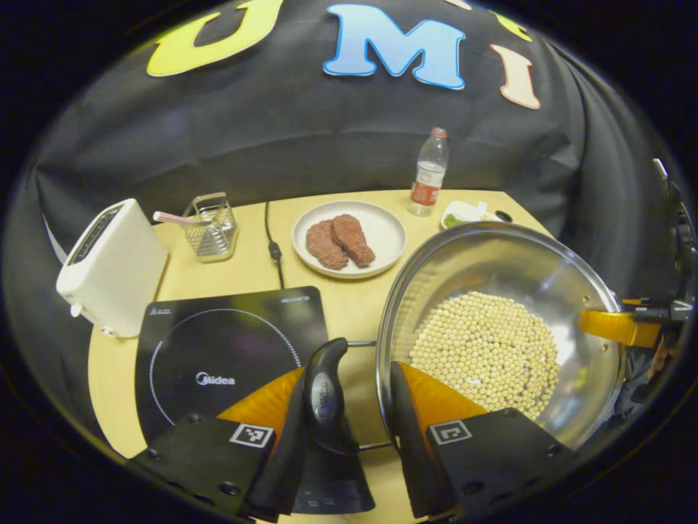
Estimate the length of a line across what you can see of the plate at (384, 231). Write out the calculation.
Physical span: about 22.3 cm
Opposite edges: (291, 239), (406, 239)
Span in the image = 406 - 291 = 115 px
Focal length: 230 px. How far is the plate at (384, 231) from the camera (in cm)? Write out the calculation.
Distance from the camera = focal length * physical span / span in the image = 230 * 22.3 / 115 = 44.6 cm
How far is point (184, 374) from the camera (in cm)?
20.6
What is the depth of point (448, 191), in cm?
63.8
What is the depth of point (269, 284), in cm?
38.6
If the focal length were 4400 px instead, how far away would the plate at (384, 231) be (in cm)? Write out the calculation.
Distance from the camera = focal length * physical span / span in the image = 4400 * 22.3 / 115 = 853.2 cm
